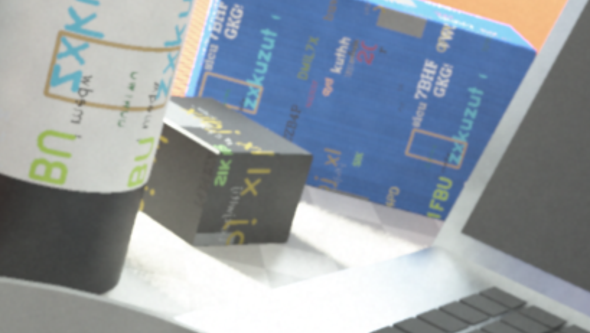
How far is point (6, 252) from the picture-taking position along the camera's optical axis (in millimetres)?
471

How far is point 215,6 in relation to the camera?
69.3cm

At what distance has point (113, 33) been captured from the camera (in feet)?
1.494

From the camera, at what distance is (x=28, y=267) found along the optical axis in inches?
18.65

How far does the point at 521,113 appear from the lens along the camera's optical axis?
0.639 m

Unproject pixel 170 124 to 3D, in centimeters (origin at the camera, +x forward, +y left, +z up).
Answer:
(58.0, 5.0, 1.7)

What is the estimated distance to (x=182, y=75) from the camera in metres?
0.856

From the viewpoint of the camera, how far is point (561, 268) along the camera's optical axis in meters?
0.605

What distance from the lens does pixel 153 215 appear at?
0.587 metres

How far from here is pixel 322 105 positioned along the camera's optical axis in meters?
0.693
